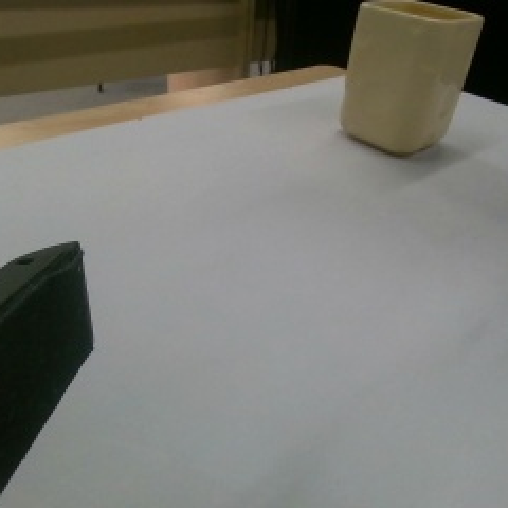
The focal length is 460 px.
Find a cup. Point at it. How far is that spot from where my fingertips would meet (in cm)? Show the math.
Where the fingertips would meet: pixel (310, 262), depth ≈ 11.2 cm
Cup: pixel (415, 37), depth ≈ 34.6 cm
Ahead = object depth - fingertip depth = 34.6 - 11.2 = 23.4 cm
Right of the fingertips ≈ 10.1 cm
Down from the fingertips ≈ -16.7 cm
Total distance = √(ahead² + right² + down²) = √(23.4² + 10.1² + (-16.7)²) = 30.5 cm
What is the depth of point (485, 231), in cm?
31.8
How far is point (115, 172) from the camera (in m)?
0.336
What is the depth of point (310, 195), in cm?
33.6
